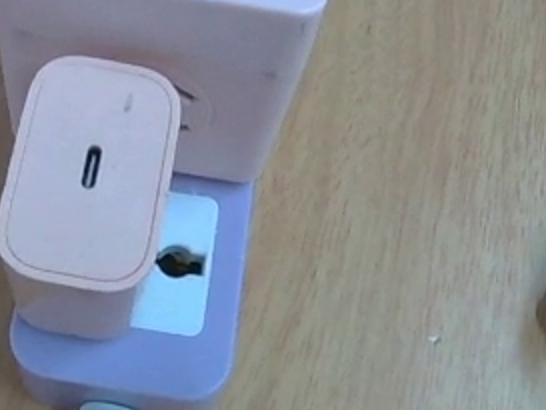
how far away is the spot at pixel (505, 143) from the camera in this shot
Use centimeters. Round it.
roughly 24 centimeters
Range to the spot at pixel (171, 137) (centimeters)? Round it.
roughly 14 centimeters
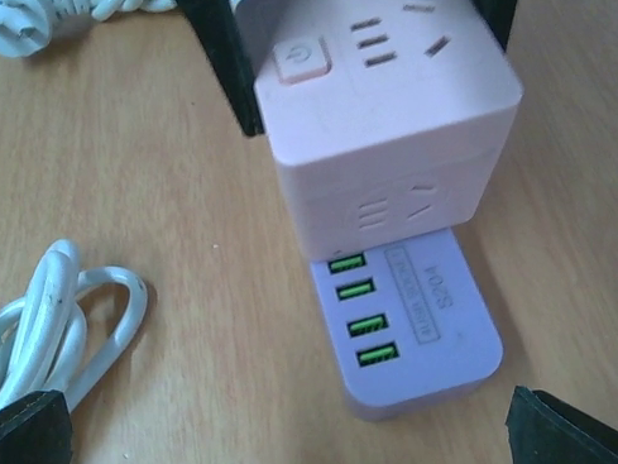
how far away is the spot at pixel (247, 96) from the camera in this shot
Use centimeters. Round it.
roughly 12 centimeters
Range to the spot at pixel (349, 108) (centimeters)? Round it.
roughly 12 centimeters
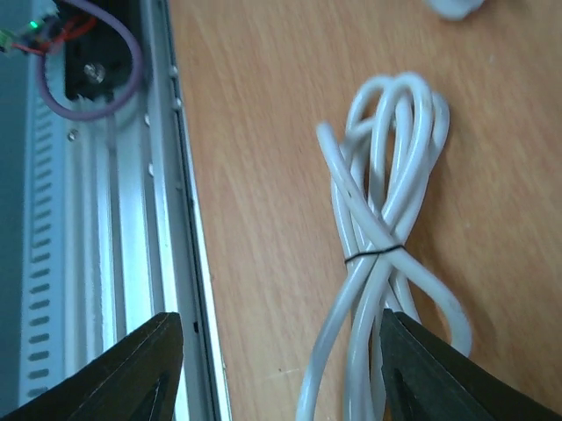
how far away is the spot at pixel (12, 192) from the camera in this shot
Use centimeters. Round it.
roughly 28 centimeters
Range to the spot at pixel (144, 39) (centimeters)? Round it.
roughly 26 centimeters
